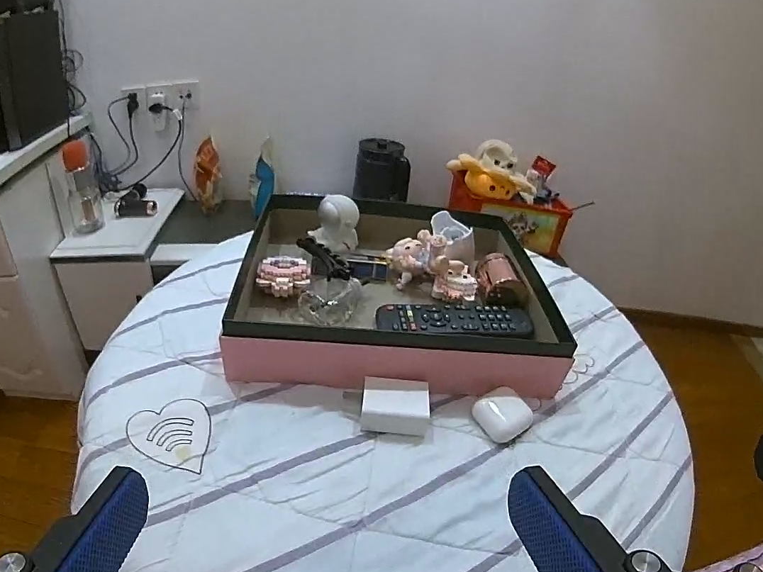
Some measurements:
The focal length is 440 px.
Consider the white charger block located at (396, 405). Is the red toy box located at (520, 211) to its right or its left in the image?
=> right
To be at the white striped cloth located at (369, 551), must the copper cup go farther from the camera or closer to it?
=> closer
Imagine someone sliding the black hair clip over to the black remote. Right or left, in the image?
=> right
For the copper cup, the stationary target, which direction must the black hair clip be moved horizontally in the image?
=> right
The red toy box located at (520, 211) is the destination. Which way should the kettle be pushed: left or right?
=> right
